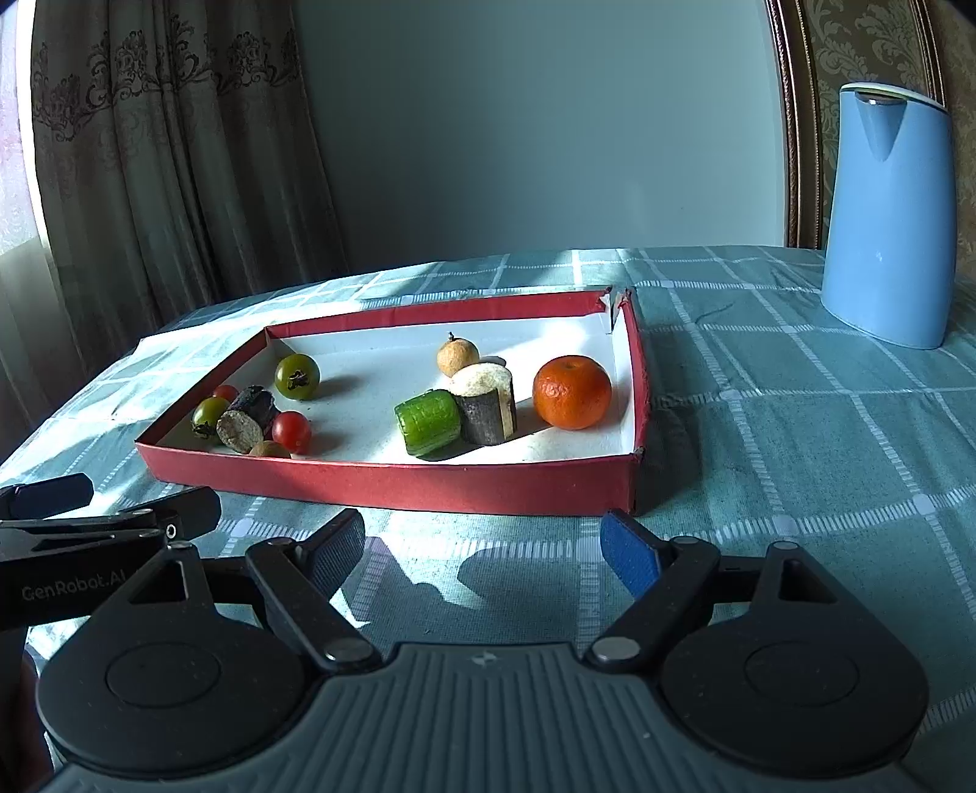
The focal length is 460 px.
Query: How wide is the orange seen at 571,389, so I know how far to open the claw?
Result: 4.2 cm
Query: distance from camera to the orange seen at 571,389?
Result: 23.0 cm
